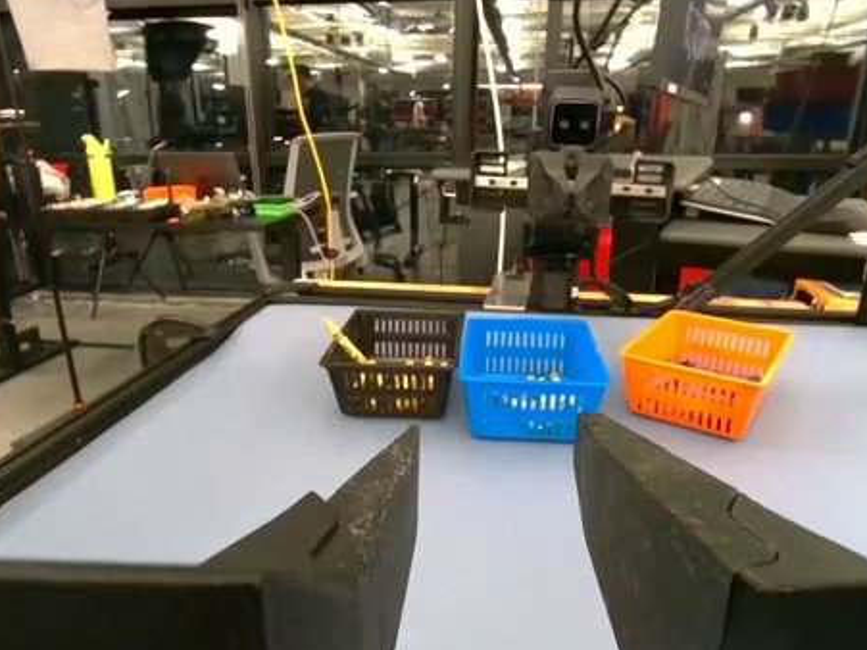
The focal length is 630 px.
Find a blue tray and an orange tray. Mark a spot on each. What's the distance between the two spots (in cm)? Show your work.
Blue tray: pixel (525, 383), depth ≈ 45.7 cm
Orange tray: pixel (683, 370), depth ≈ 48.0 cm
Difference across the image ≈ 12.6 cm
Depth difference = 48.0 - 45.7 = 2.3 cm
Distance = sqrt(difference across the image^2 + depth difference^2) = sqrt(12.6^2 + 2.3^2) = 12.8 cm
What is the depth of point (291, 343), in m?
0.687
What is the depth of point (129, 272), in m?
3.920
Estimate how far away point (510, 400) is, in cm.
46.7
